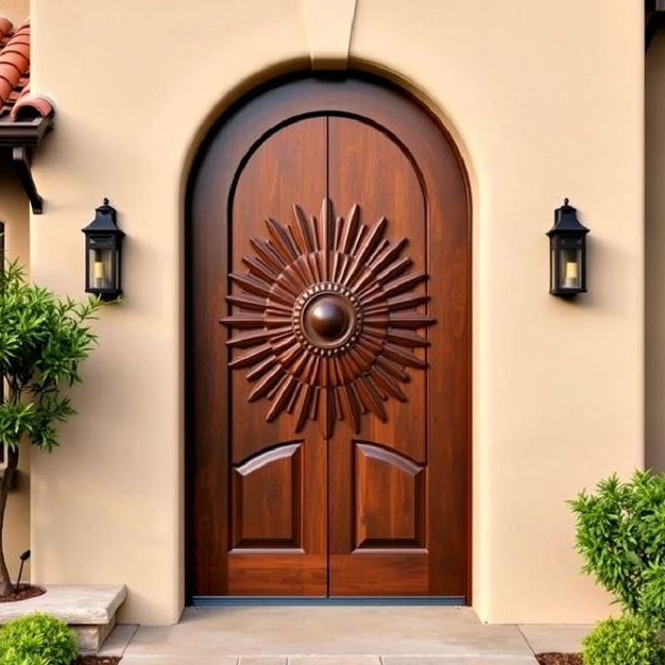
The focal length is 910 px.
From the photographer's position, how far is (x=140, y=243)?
5.45 metres

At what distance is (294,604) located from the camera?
5.71 meters

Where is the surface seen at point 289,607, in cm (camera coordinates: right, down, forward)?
(-27, 170, 569)

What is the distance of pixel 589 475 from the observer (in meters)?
5.47

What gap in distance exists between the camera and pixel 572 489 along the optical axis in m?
5.47

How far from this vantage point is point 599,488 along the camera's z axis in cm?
497

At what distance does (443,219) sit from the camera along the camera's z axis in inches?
227

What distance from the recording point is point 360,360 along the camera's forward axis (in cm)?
572

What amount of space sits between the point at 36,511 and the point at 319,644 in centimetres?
185

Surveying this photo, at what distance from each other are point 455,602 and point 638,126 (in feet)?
10.3

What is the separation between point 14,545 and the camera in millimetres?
5888

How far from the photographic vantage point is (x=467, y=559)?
574 centimetres

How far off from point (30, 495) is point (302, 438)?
5.80 ft

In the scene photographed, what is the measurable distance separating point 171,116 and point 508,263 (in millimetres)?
2212

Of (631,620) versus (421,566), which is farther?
(421,566)

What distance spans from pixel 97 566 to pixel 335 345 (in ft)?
6.38

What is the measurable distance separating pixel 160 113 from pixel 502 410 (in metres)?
2.72

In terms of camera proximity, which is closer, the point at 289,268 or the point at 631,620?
the point at 631,620

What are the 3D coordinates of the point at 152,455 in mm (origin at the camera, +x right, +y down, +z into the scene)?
(-1072, 730, 5433)

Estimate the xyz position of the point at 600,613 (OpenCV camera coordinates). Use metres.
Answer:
(1.59, 1.67, 5.48)
